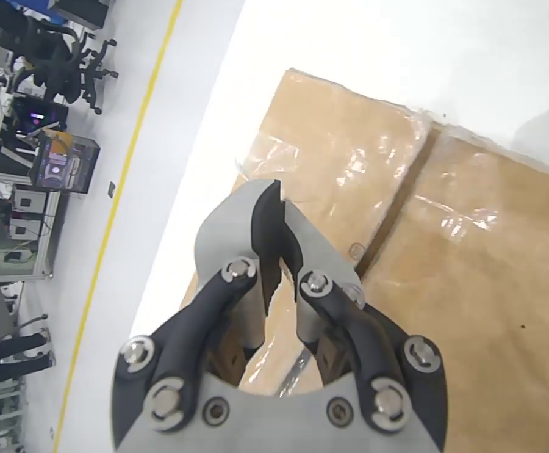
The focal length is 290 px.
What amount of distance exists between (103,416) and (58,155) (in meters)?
2.12

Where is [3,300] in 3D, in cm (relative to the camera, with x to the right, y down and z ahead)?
(-300.3, 82.6, 317.6)

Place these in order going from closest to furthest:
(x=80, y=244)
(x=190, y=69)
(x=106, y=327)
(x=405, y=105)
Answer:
(x=405, y=105)
(x=190, y=69)
(x=106, y=327)
(x=80, y=244)

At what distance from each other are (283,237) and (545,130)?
266mm

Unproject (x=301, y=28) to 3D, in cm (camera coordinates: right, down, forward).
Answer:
(3.9, -29.0, 40.3)

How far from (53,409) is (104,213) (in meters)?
2.16

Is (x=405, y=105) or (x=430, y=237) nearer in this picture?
(x=430, y=237)

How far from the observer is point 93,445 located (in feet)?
7.41

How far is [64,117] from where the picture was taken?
3.39m

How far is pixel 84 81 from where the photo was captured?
2640 mm

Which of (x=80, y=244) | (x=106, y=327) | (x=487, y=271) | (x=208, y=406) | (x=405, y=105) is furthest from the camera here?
(x=80, y=244)

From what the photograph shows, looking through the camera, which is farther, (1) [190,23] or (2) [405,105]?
(1) [190,23]

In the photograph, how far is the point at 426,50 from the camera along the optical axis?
29.1 cm

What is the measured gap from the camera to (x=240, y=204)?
11.5 cm

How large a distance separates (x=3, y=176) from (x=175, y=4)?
2.14m

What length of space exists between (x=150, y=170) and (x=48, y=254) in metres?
2.25

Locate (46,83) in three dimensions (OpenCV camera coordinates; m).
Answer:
(-2.055, -1.274, 2.485)

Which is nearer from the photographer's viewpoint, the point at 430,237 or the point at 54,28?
the point at 430,237

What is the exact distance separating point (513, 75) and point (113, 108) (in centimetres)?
290.7

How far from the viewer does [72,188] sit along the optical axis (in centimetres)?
262.5

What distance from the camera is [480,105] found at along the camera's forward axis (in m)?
0.26

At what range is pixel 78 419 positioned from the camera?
2468 millimetres

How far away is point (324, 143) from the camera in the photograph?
18.0 centimetres
